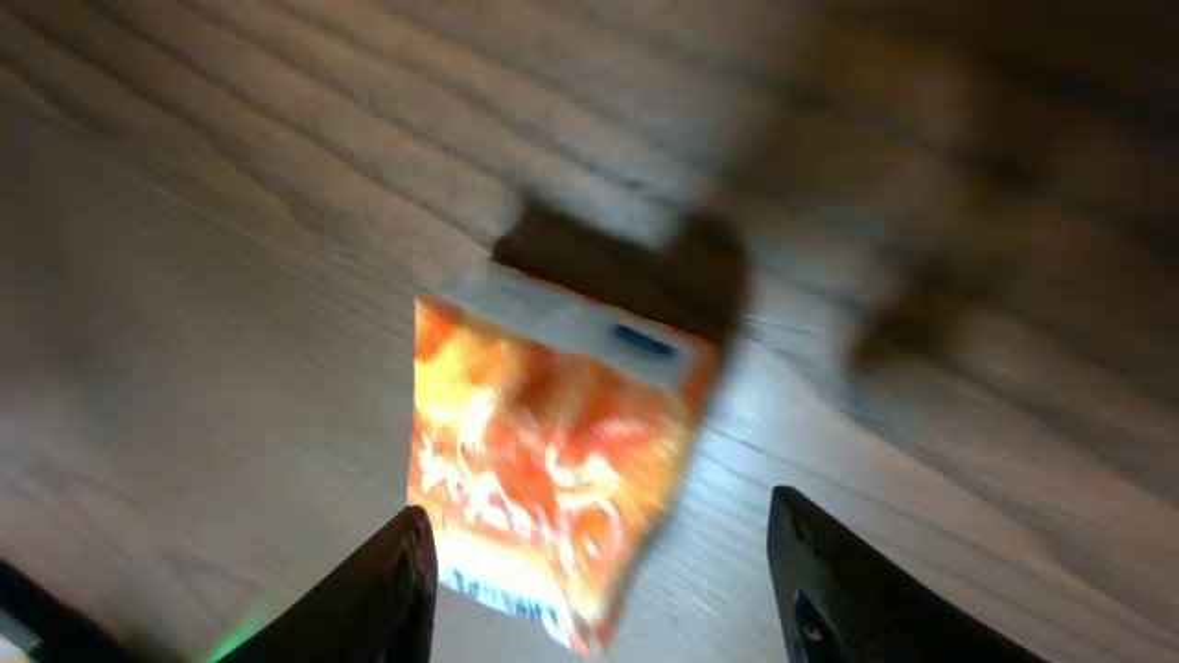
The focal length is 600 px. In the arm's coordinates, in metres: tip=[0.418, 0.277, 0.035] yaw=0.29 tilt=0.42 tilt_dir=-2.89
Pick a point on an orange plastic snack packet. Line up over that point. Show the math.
Orange plastic snack packet: at (562, 385)
Where the gripper would land: (612, 500)
Gap right in the picture ~ -0.010 m
Gap up in the picture ~ 0.021 m
Picture right, in the arm's axes = (cos(yaw), sin(yaw)) = (cos(0.29), sin(0.29)) = (0.958, 0.286)
Picture up, in the arm's axes = (-sin(yaw), cos(yaw)) = (-0.286, 0.958)
Move = gap right * picture right + gap up * picture up = -0.010 * (0.958, 0.286) + 0.021 * (-0.286, 0.958) = (-0.016, 0.017) m
Target = tip + move = (0.418, 0.277) + (-0.016, 0.017) = (0.402, 0.294) m
Length of the move = sqrt((-0.016)**2 + 0.017**2) = 0.023 m
Lined up before the move (within 0.02 m)? 0.023 >= 0.02, so no
